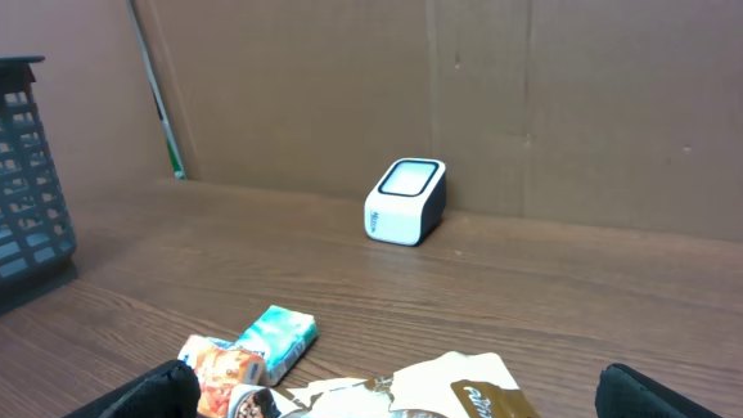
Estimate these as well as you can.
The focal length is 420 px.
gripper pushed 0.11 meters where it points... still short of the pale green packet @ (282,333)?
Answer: yes
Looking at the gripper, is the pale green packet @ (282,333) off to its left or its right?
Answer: left
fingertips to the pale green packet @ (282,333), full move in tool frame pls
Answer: 0.108 meters left, then 0.171 meters down, then 0.232 meters forward
